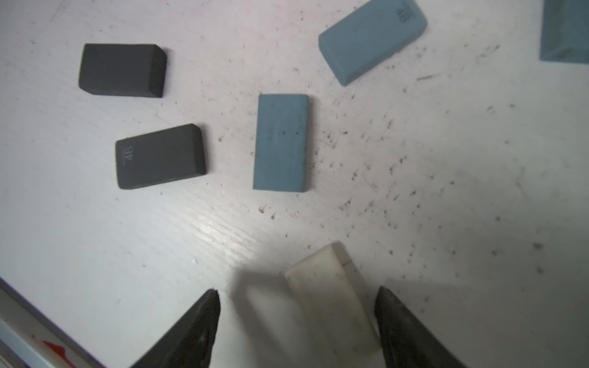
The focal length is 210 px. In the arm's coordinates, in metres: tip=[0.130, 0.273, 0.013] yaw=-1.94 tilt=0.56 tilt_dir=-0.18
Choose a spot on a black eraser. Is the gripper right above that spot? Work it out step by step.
Black eraser: pixel (159, 156)
Where the gripper would land: (297, 297)
Offset right in the picture ≈ -0.070 m
Offset up in the picture ≈ 0.063 m
Picture right, in the arm's axes = (cos(yaw), sin(yaw)) = (cos(-1.94), sin(-1.94)) = (-0.361, -0.933)
Picture up, in the arm's axes = (-sin(yaw), cos(yaw)) = (0.933, -0.361)
Move = offset right × picture right + offset up × picture up = -0.070 × (-0.361, -0.933) + 0.063 × (0.933, -0.361) = (0.084, 0.043) m
Goal = tip + move = (0.130, 0.273) + (0.084, 0.043) = (0.214, 0.316) m
Length of the move = √(0.084² + 0.043²) = 0.094 m
Lined up (within 0.02 m)? 0.094 ≥ 0.02, so no
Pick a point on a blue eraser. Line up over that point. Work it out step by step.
Blue eraser: pixel (281, 141)
Where the gripper would land: (297, 297)
Offset right in the picture ≈ -0.007 m
Offset up in the picture ≈ 0.068 m
Picture right, in the arm's axes = (cos(yaw), sin(yaw)) = (cos(-1.94), sin(-1.94)) = (-0.361, -0.933)
Picture up, in the arm's axes = (-sin(yaw), cos(yaw)) = (0.933, -0.361)
Move = offset right × picture right + offset up × picture up = -0.007 × (-0.361, -0.933) + 0.068 × (0.933, -0.361) = (0.066, -0.018) m
Goal = tip + move = (0.130, 0.273) + (0.066, -0.018) = (0.196, 0.255) m
Length of the move = √(0.066² + (-0.018)²) = 0.068 m
Lined up to begin with (within 0.02 m)? 0.068 ≥ 0.02, so no
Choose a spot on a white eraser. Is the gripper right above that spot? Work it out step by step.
White eraser: pixel (331, 302)
Where the gripper would land: (297, 297)
Offset right in the picture ≈ 0.016 m
Offset up in the picture ≈ -0.001 m
Picture right, in the arm's axes = (cos(yaw), sin(yaw)) = (cos(-1.94), sin(-1.94)) = (-0.361, -0.933)
Picture up, in the arm's axes = (-sin(yaw), cos(yaw)) = (0.933, -0.361)
Move = offset right × picture right + offset up × picture up = 0.016 × (-0.361, -0.933) + (-0.001) × (0.933, -0.361) = (-0.007, -0.015) m
Goal = tip + move = (0.130, 0.273) + (-0.007, -0.015) = (0.123, 0.258) m
Length of the move = √((-0.007)² + (-0.015)²) = 0.017 m
Lined up (within 0.02 m)? 0.017 < 0.02, so yes
